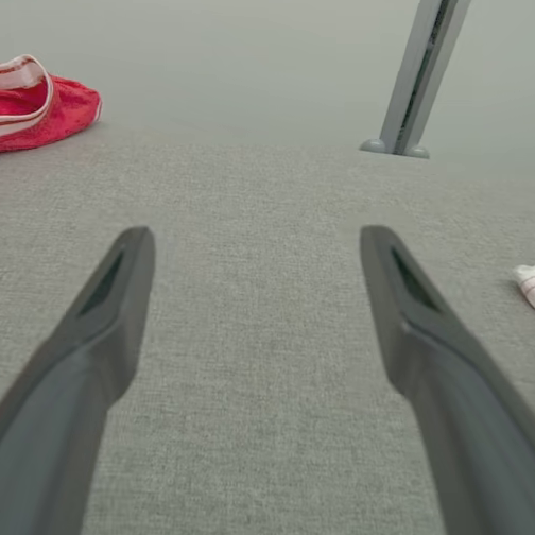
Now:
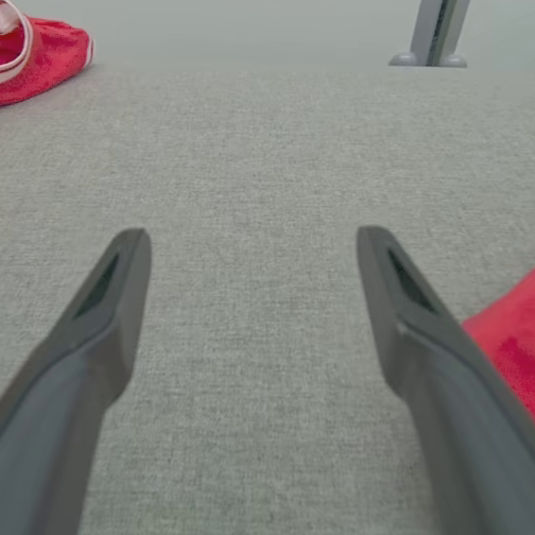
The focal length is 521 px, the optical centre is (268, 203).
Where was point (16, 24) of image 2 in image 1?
[40, 81]
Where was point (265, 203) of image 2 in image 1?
[252, 259]
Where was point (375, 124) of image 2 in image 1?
[348, 200]
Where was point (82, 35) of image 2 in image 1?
[94, 96]
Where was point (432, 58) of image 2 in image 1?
[398, 147]
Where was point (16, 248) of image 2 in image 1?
[30, 278]
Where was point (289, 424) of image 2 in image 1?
[266, 443]
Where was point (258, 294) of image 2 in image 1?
[244, 335]
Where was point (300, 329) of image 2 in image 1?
[279, 367]
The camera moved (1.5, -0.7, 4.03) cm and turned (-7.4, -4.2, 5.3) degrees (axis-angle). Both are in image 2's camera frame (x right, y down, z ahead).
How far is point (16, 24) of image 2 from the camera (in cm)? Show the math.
Match in image 1: (40, 81)
Lens distortion: small
With the camera's turn undone = (40, 81) rotated by (7.4, 4.2, -5.3) degrees = (63, 33)
Disparity in x = 63 - 16 = 47 px
Pixels from centre = 63 - 268 = -205 px
Depth = (focal length × move right - pixels from centre × move ahead) / disparity = (521 × 1.5 - (-205) × 4.03) / 47 = (781.5 - (-826.15)) / 47 = 1607.65 / 47 = 34.2 cm
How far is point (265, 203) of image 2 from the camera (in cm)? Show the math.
Match in image 1: (252, 259)
Lens distortion: small
With the camera's turn undone = (252, 259) rotated by (7.4, 4.2, -5.3) degrees = (292, 191)
Disparity in x = 292 - 265 = 27 px
Pixels from centre = 292 - 268 = 24 px
Depth = (focal length × move right - pixels from centre × move ahead) / disparity = (521 × 1.5 - 24 × 4.03) / 27 = (781.5 - 96.72) / 27 = 684.78 / 27 = 25.4 cm
